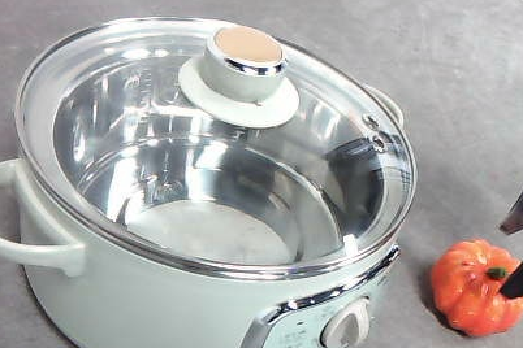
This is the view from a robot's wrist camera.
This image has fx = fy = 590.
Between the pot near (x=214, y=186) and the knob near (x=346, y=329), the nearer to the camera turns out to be the knob.
